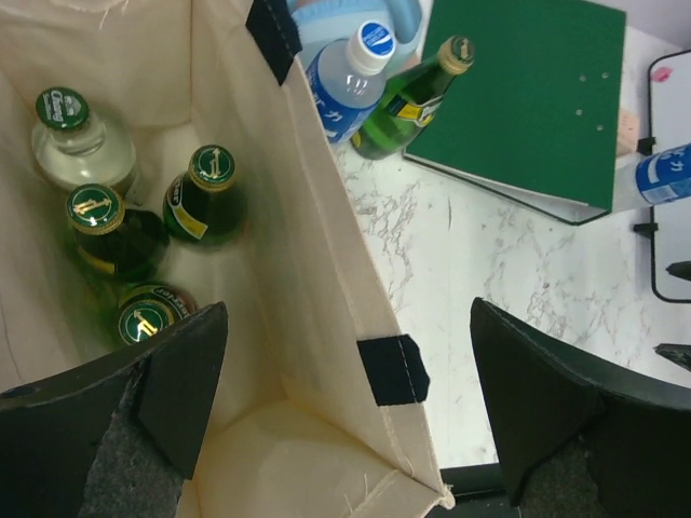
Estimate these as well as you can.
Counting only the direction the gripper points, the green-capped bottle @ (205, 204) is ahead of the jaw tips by 13.6 cm.
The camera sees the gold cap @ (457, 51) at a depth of 34.1 cm.
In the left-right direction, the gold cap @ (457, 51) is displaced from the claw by 8.8 cm right.
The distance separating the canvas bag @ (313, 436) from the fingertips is 17.5 cm.
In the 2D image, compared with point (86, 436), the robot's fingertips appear higher.
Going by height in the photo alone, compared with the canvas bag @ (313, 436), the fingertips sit higher.
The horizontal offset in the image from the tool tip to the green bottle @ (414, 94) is 6.0 cm right.
